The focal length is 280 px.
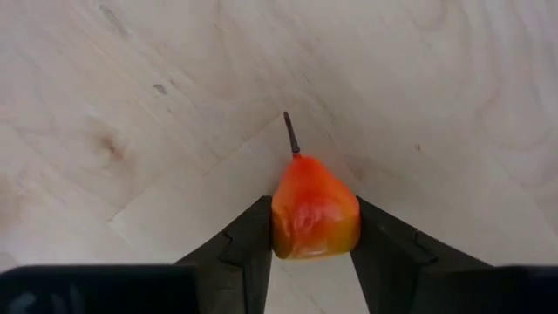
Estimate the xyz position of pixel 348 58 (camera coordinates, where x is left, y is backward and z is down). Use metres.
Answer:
(-0.025, -0.103, -0.036)

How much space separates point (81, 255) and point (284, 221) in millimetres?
113

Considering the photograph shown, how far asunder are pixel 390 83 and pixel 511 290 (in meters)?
0.081

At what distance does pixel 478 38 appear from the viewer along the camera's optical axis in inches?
3.82

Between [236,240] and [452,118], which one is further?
[452,118]

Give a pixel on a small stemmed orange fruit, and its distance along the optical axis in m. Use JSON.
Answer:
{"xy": [315, 209], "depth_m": 0.089}

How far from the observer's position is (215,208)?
123 mm

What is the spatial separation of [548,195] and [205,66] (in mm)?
141

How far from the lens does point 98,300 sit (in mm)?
35

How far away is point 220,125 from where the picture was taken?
0.374 feet

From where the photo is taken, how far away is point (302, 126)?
110mm

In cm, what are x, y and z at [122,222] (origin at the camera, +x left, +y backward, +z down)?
(7.4, -13.0, 3.1)

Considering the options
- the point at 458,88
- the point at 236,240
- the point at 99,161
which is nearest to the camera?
the point at 236,240

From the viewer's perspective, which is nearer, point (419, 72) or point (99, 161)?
point (419, 72)

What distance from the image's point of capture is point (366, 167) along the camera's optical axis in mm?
111

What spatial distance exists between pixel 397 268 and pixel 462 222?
0.215 ft

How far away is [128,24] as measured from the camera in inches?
4.28

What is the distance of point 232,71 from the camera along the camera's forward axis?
10.9 cm
